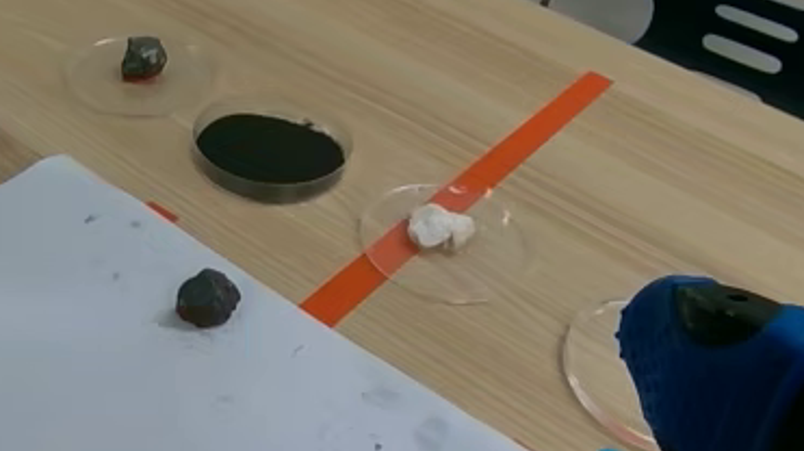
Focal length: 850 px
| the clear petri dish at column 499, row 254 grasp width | 9 cm |
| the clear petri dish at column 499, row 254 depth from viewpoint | 43 cm |
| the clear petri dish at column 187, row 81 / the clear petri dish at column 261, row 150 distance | 8 cm |
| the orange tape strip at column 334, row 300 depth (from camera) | 40 cm |
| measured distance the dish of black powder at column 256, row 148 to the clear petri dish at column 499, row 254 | 14 cm |
